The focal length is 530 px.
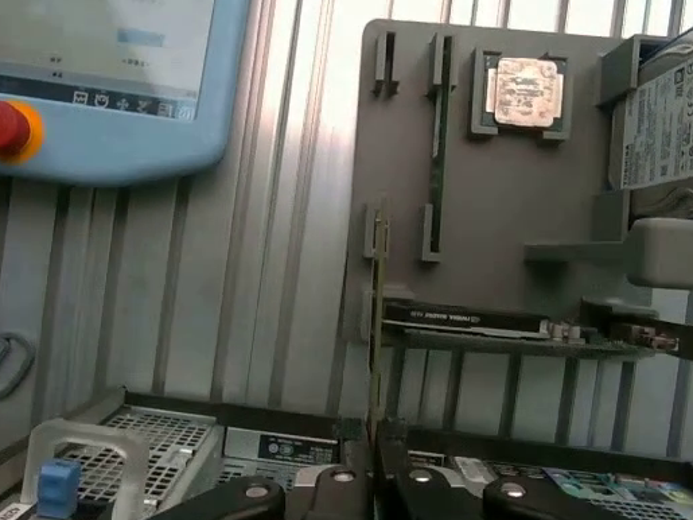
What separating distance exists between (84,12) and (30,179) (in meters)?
0.114

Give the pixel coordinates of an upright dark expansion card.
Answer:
(518, 329)

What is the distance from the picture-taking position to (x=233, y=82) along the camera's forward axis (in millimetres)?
319

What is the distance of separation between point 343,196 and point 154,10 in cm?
16.4

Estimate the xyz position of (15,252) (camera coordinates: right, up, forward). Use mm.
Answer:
(-221, 5, 349)

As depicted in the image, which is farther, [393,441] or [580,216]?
[580,216]

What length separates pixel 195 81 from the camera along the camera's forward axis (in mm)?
319

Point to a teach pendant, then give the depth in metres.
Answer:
[74,50], 0.318 metres

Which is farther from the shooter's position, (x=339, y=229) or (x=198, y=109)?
(x=339, y=229)

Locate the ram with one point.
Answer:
(374, 319)

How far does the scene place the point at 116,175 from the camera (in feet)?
1.019

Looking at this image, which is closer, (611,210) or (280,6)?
(611,210)

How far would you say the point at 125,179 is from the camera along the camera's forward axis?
0.313m

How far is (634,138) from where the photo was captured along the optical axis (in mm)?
320

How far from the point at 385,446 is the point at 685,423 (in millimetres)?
335

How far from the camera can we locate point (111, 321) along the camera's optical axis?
351 millimetres

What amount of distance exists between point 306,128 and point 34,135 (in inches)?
6.44

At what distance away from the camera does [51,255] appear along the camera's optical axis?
35.1 centimetres

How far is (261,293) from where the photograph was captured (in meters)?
0.354

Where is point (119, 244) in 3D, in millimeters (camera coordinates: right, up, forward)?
(-152, 10, 352)
